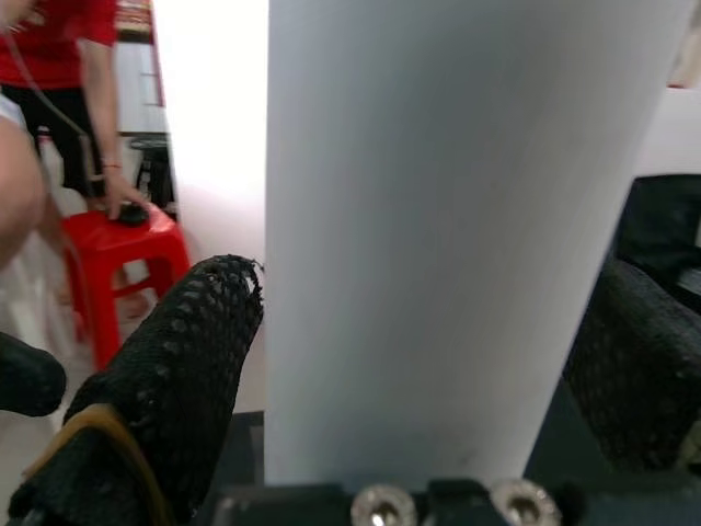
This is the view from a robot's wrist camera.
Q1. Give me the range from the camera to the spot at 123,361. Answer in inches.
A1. 2.4 inches

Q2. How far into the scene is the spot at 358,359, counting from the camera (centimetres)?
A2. 5.8 centimetres

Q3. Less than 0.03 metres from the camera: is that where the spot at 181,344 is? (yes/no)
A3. no

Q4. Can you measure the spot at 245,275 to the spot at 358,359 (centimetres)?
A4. 3.9 centimetres

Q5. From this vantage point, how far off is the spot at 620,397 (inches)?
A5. 2.7 inches

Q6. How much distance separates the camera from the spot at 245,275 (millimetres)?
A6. 89 millimetres

